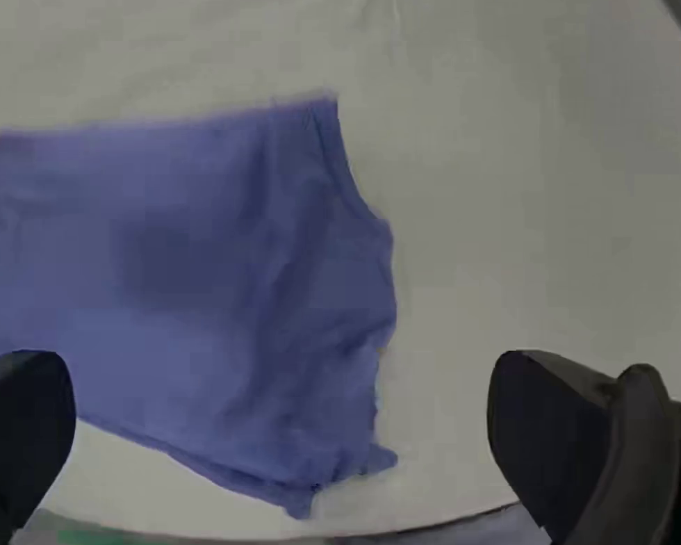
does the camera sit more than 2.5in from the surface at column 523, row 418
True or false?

True.

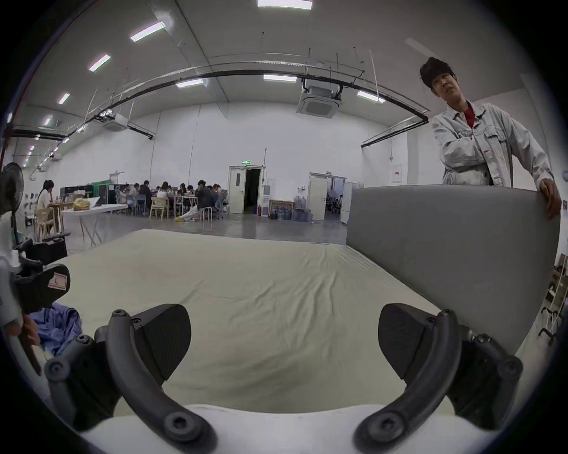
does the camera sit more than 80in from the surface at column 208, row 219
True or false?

True.

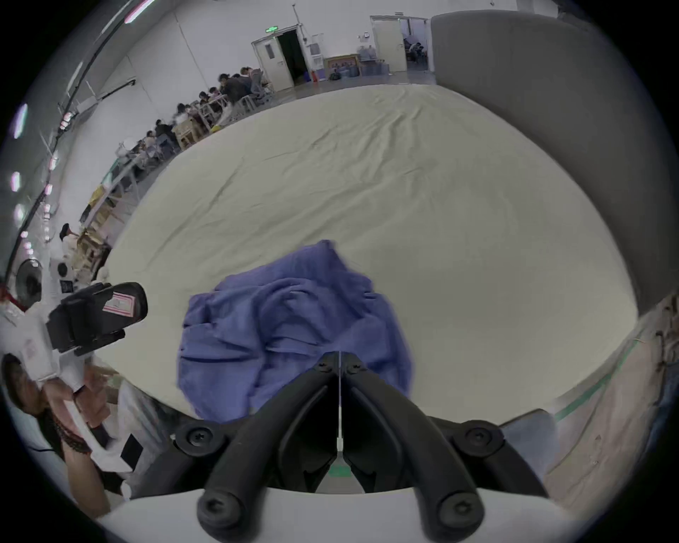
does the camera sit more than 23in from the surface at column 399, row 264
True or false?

False.

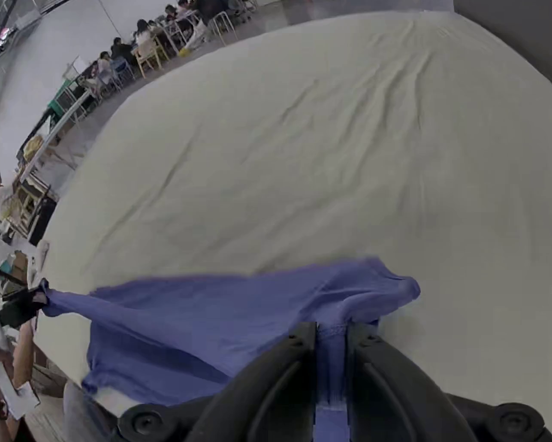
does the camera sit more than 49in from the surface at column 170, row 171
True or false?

False.

